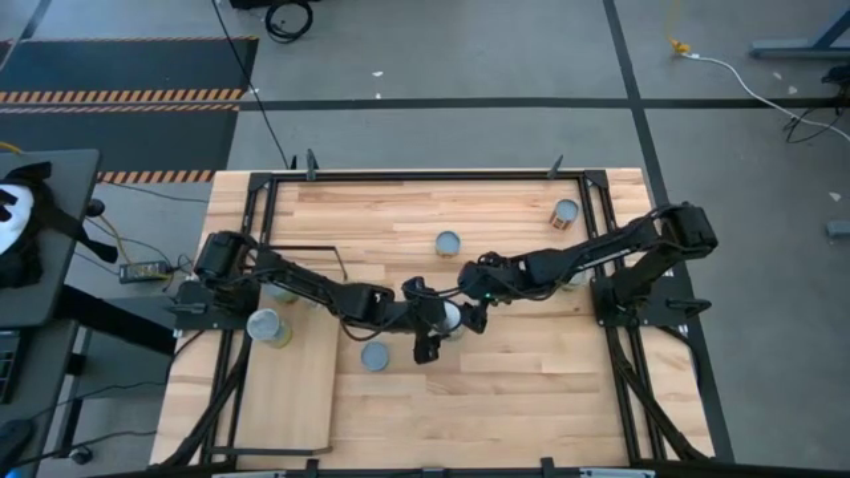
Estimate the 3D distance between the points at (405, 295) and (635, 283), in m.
0.479
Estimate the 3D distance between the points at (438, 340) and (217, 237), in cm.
46.4
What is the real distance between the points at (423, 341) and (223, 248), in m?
0.421
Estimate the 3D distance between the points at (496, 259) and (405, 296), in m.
0.216
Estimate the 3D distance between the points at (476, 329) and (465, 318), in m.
0.034
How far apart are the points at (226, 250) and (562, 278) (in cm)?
57.1
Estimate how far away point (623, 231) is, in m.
0.694
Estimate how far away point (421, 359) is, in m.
0.857
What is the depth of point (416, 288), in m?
0.904
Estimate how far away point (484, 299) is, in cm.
89.3
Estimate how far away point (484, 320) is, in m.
0.883
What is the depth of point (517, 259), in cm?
80.8
